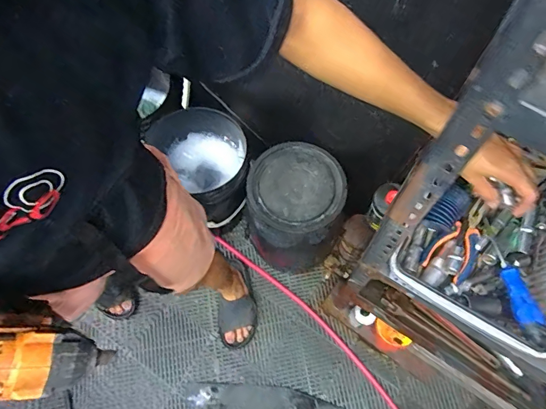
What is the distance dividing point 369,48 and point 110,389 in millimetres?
1281

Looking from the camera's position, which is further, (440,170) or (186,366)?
(186,366)

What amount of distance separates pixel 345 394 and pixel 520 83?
119.4 centimetres

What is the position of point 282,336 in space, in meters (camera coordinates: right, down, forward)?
(0.031, 0.435, 1.281)

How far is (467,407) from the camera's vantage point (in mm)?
1169

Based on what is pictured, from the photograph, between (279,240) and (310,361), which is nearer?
(279,240)

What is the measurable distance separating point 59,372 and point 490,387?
855mm

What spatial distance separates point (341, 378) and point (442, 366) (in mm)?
309

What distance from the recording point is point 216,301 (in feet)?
4.316

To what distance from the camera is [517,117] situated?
8.88 inches

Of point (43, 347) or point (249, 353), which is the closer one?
point (43, 347)

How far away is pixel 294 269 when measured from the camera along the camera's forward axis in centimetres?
135.0

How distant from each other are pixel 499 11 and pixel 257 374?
1.143 meters

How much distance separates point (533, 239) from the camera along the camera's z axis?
22.50 inches

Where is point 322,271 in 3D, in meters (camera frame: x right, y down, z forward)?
(0.174, 0.233, 1.347)

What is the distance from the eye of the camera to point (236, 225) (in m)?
1.410

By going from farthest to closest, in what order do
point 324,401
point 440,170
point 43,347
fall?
1. point 324,401
2. point 43,347
3. point 440,170

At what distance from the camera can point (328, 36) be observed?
0.397 m

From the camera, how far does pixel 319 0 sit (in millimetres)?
384

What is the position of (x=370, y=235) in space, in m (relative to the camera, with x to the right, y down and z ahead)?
(0.274, 0.087, 1.077)

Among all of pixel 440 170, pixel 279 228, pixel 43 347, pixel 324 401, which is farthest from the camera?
pixel 324 401

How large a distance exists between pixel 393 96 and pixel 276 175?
640mm

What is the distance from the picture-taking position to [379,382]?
3.954 feet
